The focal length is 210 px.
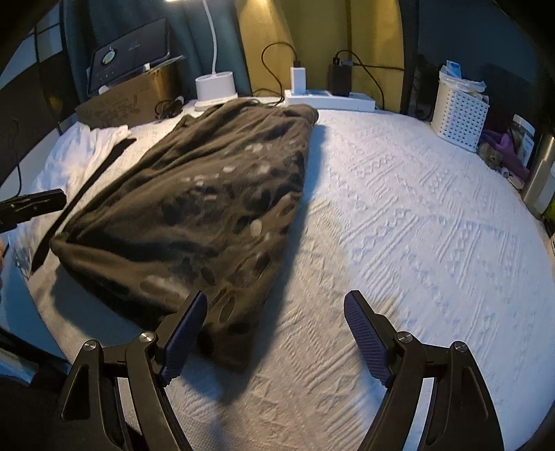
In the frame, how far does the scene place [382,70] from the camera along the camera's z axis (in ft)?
0.960

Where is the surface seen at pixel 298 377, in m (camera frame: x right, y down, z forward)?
(0.014, 0.084, 0.110)

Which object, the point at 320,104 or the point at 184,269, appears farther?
the point at 320,104

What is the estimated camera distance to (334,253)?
16.2cm

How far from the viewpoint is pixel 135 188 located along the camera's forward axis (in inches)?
7.40

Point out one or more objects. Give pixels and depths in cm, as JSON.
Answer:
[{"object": "garment", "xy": [194, 208], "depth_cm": 17.2}]

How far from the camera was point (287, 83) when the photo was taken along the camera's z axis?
0.389 m

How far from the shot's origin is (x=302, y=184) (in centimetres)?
19.7

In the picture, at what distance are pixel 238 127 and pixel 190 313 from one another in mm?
256

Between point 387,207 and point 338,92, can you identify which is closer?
point 387,207

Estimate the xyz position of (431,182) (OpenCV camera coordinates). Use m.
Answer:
(0.192, -0.069, 0.209)

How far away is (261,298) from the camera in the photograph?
13.4 centimetres

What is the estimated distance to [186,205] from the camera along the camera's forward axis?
6.80 inches

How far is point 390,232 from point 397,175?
0.097m

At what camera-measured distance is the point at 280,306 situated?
13.9 centimetres

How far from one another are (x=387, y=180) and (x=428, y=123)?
30.8 cm

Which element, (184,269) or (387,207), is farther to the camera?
(387,207)

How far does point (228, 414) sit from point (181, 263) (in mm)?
113
